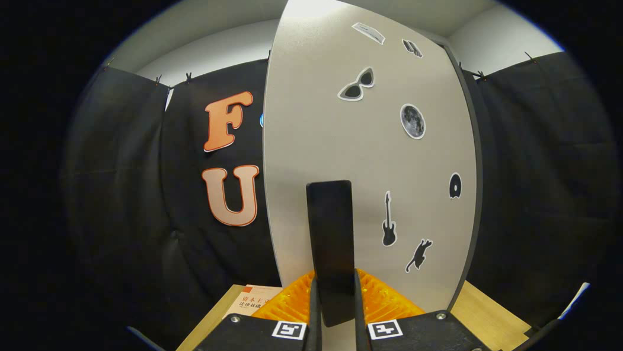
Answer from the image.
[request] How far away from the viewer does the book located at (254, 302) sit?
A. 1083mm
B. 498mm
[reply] B. 498mm
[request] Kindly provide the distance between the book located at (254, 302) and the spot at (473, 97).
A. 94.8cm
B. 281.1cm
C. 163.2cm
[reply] C. 163.2cm
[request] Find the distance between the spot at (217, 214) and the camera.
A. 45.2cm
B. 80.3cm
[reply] B. 80.3cm
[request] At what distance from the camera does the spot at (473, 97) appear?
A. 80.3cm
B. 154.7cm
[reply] A. 80.3cm
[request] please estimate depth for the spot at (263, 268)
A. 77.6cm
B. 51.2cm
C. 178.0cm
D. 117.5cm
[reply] A. 77.6cm
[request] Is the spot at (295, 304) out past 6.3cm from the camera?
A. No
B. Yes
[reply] B. Yes
